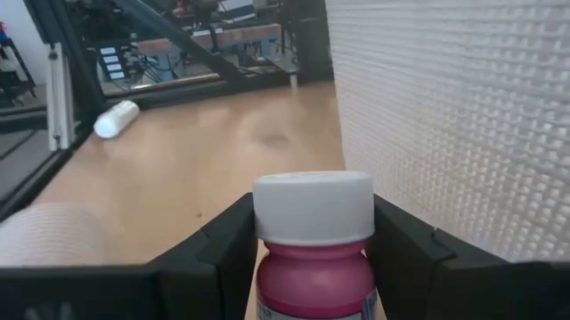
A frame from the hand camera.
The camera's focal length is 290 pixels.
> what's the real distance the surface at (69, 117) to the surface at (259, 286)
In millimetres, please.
The distance is about 376 mm.
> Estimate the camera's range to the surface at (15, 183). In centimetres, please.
It's roughly 26.6 cm from the lens.
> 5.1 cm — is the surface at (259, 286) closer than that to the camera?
No
